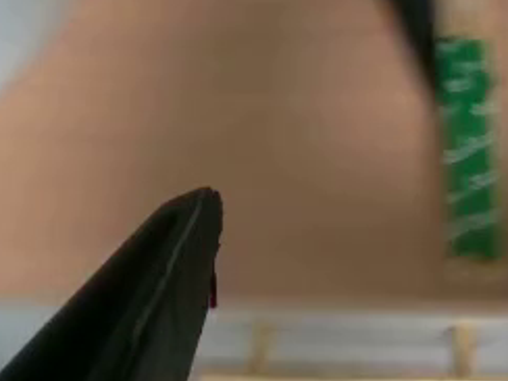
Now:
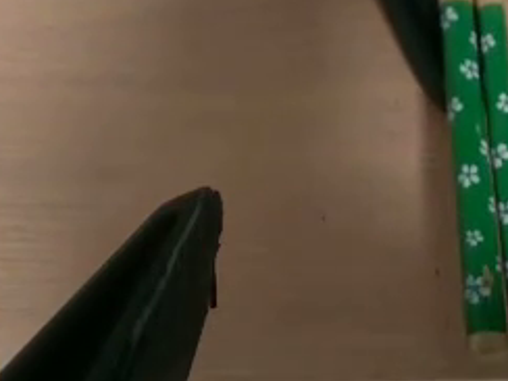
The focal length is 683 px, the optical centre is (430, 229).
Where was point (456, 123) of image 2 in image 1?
[445, 122]
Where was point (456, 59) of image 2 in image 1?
[446, 78]
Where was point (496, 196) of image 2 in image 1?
[474, 176]
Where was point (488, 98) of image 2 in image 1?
[471, 108]
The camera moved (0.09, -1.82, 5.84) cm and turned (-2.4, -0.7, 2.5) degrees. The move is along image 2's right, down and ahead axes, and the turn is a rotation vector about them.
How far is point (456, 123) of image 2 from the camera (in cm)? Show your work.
In image 1: (445, 122)
Lens distortion: small
Corrected for the turn = (445, 122) rotated by (2.4, 0.7, -2.5) degrees = (448, 92)
Disparity in y = 92 - 123 = -31 px
Pixels from centre = 92 - 229 = -137 px
Depth = (focal length * move down - pixels from centre * move ahead) / disparity = (683 * (-1.82) - (-137) * 5.84) / (-31) = (-1243.06 - (-800.08)) / (-31) = -442.98 / (-31) = 14.3 cm
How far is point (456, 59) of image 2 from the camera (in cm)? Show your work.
In image 1: (446, 78)
Lens distortion: small
Corrected for the turn = (446, 78) rotated by (2.4, 0.7, -2.5) degrees = (447, 47)
Disparity in y = 47 - 59 = -12 px
Pixels from centre = 47 - 229 = -182 px
Depth = (focal length * move down - pixels from centre * move ahead) / disparity = (683 * (-1.82) - (-182) * 5.84) / (-12) = (-1243.06 - (-1062.88)) / (-12) = -180.18 / (-12) = 15.0 cm
